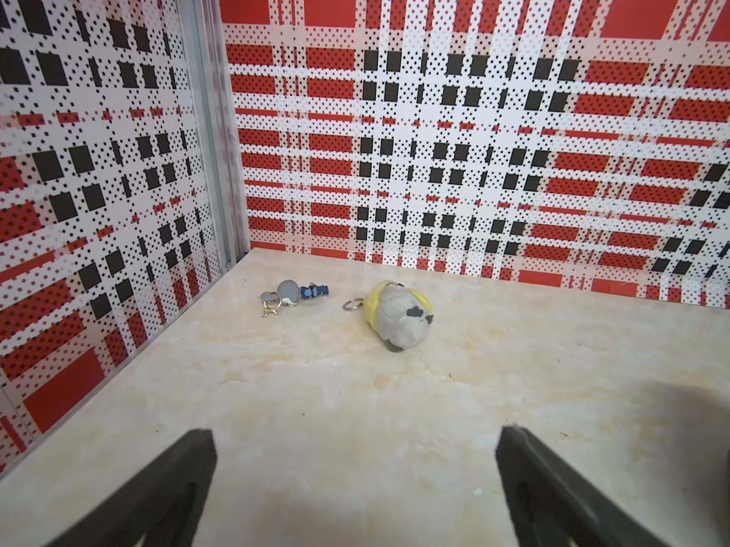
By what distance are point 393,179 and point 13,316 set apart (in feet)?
1.47

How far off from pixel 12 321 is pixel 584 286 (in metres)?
0.71

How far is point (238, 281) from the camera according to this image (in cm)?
43.2

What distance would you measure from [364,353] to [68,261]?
0.963 ft

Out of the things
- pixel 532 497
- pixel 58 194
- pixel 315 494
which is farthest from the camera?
pixel 58 194

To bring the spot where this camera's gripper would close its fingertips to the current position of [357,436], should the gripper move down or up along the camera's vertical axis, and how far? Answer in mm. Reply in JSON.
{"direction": "down", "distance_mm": 74}

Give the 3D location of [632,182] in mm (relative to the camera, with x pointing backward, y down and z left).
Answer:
(-458, -123, -384)

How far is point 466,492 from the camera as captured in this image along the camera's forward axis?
221mm

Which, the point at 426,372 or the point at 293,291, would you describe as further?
the point at 293,291

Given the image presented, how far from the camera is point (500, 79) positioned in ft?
1.35

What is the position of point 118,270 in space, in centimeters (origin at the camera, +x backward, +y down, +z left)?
(-32.5, -0.4, 27.0)

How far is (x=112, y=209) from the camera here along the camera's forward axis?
1.018 feet

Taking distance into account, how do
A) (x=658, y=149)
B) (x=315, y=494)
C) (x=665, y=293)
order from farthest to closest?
(x=665, y=293), (x=658, y=149), (x=315, y=494)

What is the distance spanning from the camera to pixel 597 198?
18.60 inches

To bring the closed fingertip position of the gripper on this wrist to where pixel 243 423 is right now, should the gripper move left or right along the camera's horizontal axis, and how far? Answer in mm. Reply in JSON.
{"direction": "left", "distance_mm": 97}

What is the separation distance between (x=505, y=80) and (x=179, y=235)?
0.48m

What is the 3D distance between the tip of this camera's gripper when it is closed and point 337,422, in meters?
0.18

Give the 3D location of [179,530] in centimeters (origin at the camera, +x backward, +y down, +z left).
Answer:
(-8.0, 6.4, 4.9)

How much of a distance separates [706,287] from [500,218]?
0.34 meters

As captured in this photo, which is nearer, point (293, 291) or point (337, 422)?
point (337, 422)

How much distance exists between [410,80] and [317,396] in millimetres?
392

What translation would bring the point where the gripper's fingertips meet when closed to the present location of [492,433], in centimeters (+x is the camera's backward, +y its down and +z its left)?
(-16.7, 7.6, -10.9)

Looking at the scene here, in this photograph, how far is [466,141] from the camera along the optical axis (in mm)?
451

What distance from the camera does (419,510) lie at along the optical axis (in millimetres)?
209

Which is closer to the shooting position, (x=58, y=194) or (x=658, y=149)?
(x=58, y=194)

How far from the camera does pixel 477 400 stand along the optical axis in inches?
11.41

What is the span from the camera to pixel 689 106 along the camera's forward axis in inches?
16.01
